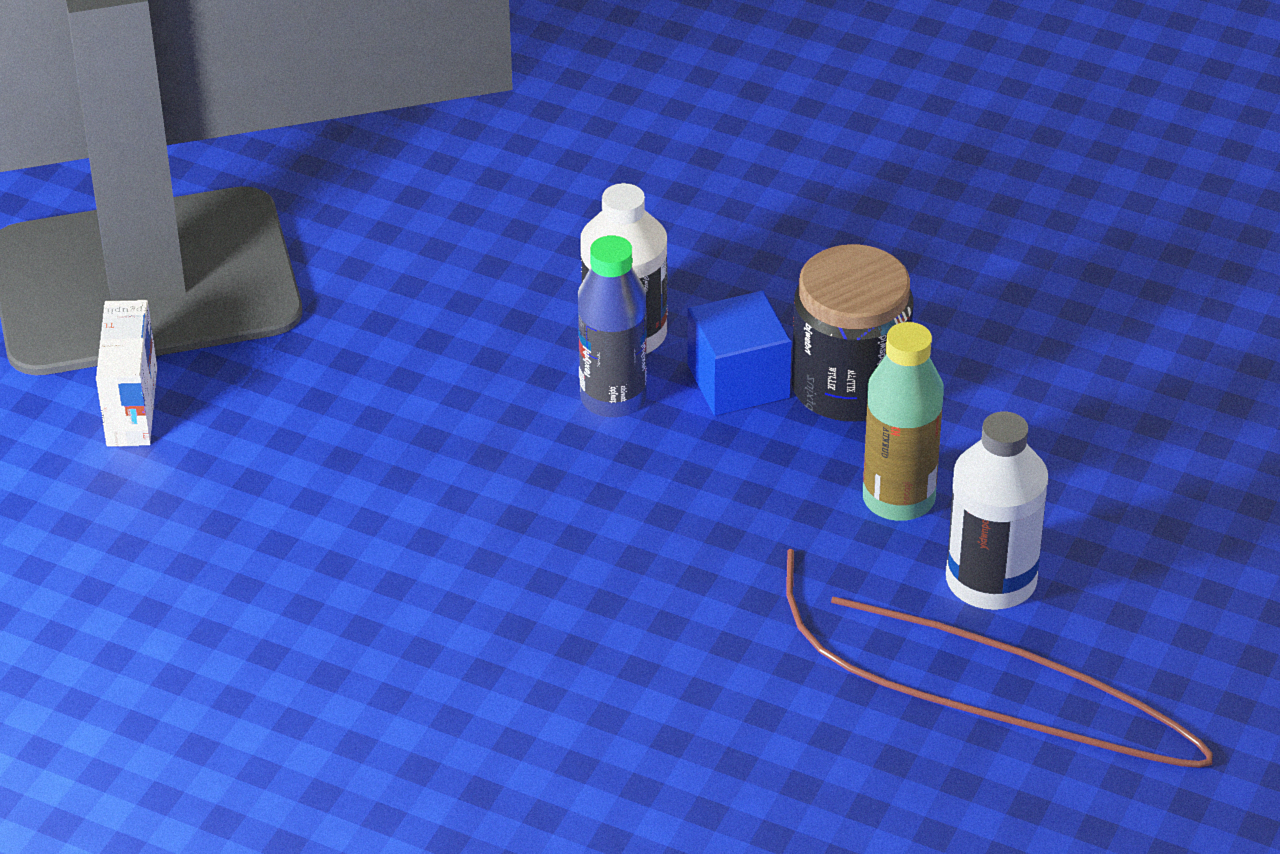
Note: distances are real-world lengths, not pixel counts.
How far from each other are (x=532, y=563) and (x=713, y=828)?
26.7 cm

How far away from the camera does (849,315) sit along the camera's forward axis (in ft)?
7.936

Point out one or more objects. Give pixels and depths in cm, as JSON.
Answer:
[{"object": "monitor", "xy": [184, 91], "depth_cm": 248.9}]

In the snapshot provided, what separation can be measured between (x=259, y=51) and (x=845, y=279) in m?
0.452

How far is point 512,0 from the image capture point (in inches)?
112.60

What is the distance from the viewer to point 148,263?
2.554 meters

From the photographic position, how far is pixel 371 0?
2.476 metres

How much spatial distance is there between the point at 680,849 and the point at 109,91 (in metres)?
0.687

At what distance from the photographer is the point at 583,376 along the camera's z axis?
2486 mm

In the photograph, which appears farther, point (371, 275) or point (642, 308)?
point (371, 275)

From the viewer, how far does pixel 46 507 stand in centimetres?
243.3

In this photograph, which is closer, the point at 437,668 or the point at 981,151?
the point at 437,668

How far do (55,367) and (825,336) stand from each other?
1.858 ft

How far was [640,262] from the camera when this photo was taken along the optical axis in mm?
2483

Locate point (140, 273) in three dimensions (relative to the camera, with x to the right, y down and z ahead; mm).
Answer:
(-370, -114, 2559)

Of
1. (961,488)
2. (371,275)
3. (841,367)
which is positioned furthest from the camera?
(371,275)

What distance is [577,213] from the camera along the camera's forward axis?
2662 millimetres

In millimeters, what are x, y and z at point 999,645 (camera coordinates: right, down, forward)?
(242, 147, 2327)
